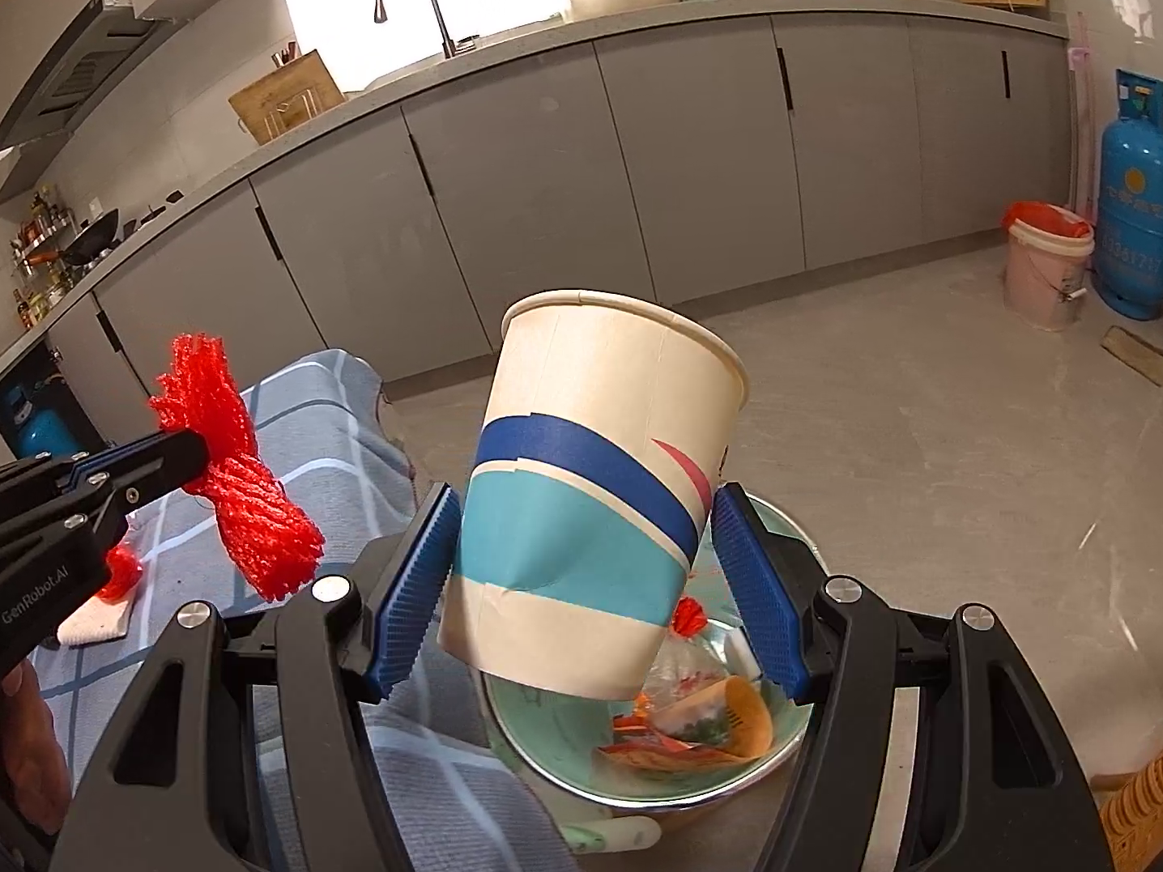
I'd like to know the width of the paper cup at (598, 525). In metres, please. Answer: 0.055 metres.
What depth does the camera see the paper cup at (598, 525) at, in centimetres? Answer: 9.5 centimetres.
